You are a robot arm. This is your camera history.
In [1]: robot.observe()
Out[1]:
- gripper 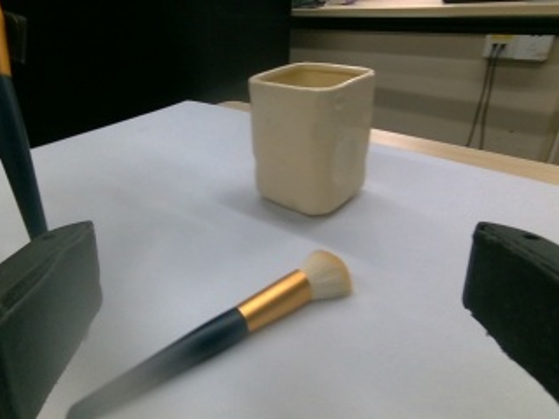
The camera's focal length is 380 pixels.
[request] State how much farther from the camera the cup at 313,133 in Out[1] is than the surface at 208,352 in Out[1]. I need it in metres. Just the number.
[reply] 0.078
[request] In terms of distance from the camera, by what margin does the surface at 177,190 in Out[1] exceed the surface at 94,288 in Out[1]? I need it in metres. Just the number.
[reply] 0.297
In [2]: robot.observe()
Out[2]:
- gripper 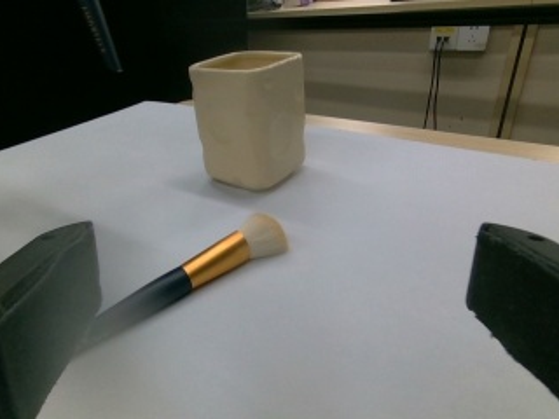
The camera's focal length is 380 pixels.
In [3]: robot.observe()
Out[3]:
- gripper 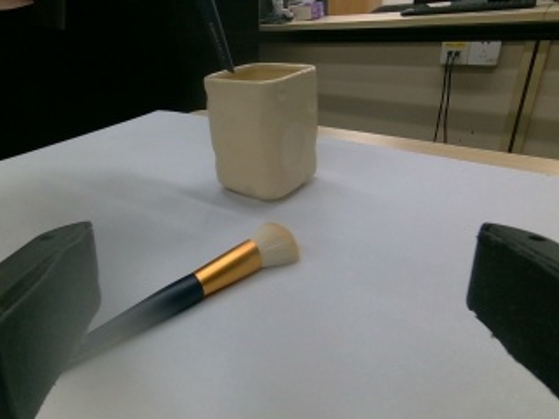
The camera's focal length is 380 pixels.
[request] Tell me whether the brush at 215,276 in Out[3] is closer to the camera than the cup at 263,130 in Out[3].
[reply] yes
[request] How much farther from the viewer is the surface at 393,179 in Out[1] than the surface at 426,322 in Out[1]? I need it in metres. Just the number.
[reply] 0.156
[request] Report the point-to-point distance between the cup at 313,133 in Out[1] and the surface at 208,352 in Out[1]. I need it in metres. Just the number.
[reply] 0.166
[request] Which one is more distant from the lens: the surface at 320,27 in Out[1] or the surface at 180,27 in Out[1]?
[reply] surface at 320,27 in Out[1]
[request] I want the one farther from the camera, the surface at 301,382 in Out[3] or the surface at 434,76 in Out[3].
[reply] surface at 434,76 in Out[3]
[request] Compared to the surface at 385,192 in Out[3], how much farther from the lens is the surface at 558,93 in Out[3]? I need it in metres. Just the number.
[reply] 0.896
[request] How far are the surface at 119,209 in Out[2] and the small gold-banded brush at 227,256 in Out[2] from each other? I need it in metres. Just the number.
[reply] 0.149
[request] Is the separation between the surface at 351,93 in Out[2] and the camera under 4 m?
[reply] yes
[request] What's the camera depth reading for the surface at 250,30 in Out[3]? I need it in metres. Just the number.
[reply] 1.322
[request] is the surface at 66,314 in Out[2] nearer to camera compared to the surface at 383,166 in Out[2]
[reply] yes
